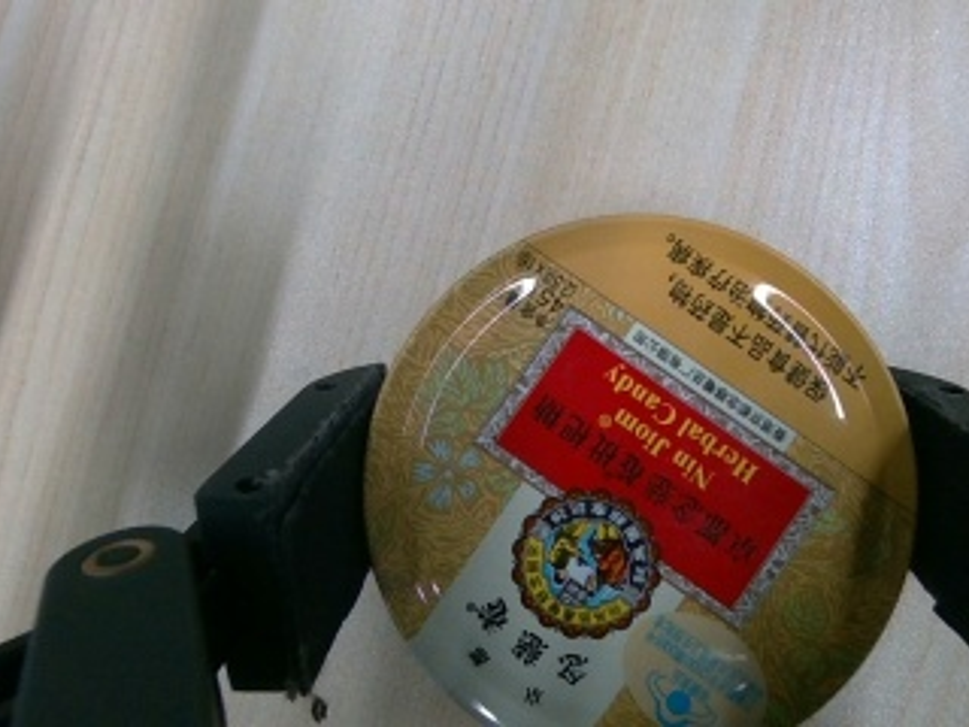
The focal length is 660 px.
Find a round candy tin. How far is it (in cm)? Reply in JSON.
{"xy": [643, 486], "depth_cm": 8.4}
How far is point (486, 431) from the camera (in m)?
0.09
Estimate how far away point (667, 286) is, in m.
0.09
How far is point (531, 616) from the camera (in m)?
0.08
